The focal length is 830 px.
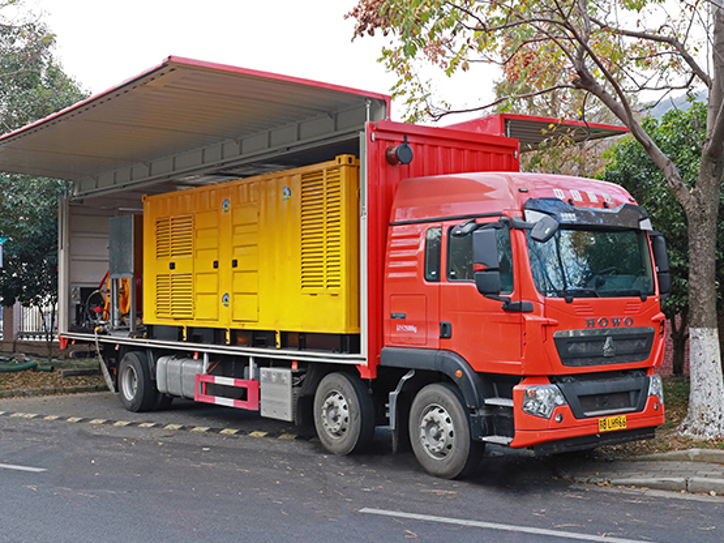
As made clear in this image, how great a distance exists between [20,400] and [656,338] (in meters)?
11.4

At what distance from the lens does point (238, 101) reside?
952cm

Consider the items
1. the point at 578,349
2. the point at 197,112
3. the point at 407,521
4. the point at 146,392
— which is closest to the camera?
the point at 407,521

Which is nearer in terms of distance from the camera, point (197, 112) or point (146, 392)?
point (197, 112)

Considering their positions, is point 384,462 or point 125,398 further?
point 125,398

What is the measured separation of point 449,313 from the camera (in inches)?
318

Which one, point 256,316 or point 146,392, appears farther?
point 146,392

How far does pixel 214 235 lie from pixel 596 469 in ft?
19.6

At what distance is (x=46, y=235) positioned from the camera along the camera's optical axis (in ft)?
62.3

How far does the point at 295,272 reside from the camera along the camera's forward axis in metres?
9.86

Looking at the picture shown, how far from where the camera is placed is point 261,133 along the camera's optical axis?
10.9 meters

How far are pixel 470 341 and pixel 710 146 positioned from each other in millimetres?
3789

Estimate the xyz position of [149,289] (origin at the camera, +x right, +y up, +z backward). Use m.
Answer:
(-3.33, -0.28, -13.03)

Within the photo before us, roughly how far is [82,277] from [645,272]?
34.9ft

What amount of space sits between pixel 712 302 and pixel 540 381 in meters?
3.00

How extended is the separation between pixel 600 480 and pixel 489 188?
119 inches

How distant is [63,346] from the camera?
48.7ft

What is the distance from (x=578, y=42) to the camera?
9.74 metres

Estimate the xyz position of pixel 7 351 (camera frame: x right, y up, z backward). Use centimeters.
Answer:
(-985, -223, -2315)

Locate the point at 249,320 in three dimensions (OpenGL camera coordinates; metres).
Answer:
(-1.45, -0.63, -10.73)

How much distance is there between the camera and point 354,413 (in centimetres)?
904

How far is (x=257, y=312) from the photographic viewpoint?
34.6 feet

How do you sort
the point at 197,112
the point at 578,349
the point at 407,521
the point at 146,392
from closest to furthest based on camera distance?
the point at 407,521
the point at 578,349
the point at 197,112
the point at 146,392
